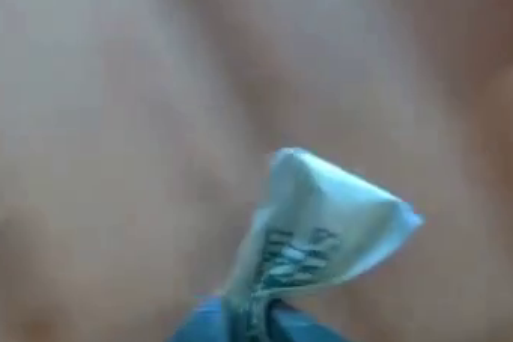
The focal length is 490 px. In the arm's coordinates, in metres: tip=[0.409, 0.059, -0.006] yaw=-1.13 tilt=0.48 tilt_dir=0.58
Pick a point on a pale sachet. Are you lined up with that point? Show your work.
Pale sachet: at (333, 223)
Going straight down, the gripper lands at: (249, 317)
Offset right in the picture: about 0.017 m
Offset up in the picture: about 0.020 m
Picture right, in the arm's axes = (cos(yaw), sin(yaw)) = (cos(-1.13), sin(-1.13)) = (0.427, -0.904)
Picture up, in the arm's axes = (-sin(yaw), cos(yaw)) = (0.904, 0.427)
Move = offset right * picture right + offset up * picture up = 0.017 * (0.427, -0.904) + 0.020 * (0.904, 0.427) = (0.025, -0.007) m
New position = tip + move = (0.409, 0.059) + (0.025, -0.007) = (0.434, 0.052) m
Distance to move = sqrt(0.025^2 + (-0.007)^2) = 0.026 m
Lined up (within 0.02 m)? 0.026 >= 0.02, so no
